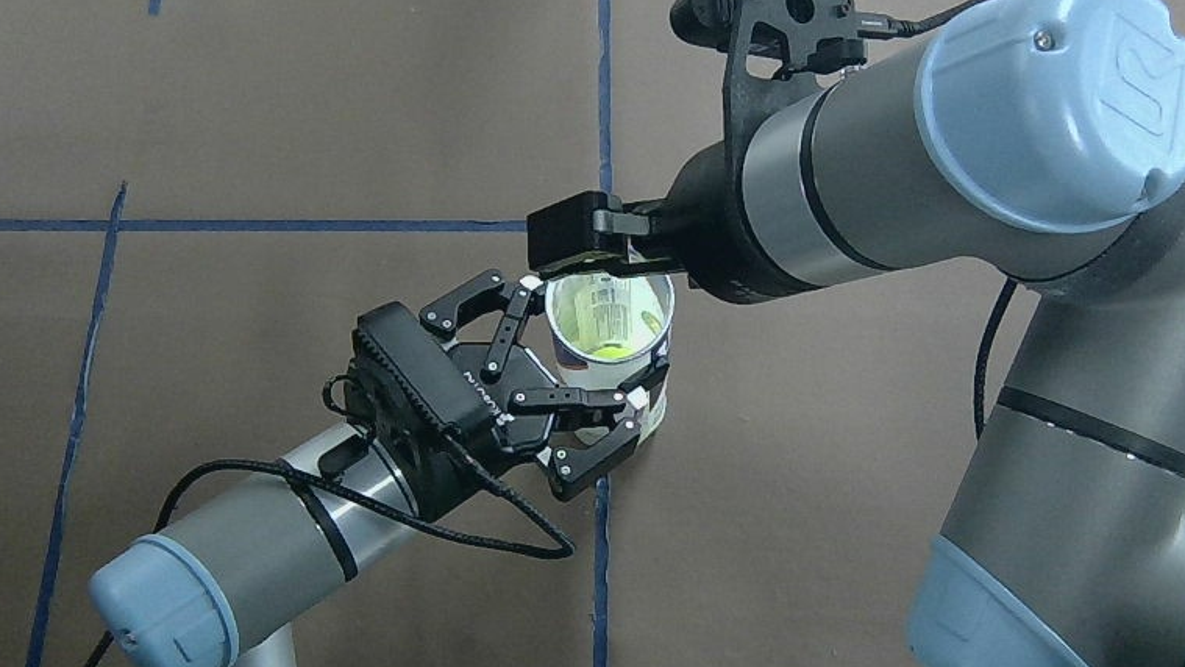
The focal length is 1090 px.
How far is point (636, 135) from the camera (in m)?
0.930
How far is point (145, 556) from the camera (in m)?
0.527
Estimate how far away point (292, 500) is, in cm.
54.9
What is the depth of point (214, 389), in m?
0.848
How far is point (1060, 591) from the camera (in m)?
0.380
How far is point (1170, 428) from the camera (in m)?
0.376
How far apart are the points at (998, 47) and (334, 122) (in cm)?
71.8
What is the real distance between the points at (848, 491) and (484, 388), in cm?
32.4
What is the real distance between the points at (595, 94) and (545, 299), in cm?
34.7
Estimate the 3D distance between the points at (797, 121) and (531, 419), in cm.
27.4
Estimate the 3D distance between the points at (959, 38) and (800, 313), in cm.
54.0
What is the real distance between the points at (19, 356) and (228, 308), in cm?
16.4
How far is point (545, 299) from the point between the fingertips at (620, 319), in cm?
5.5
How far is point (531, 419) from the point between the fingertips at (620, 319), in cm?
9.7
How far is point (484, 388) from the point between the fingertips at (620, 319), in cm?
10.3
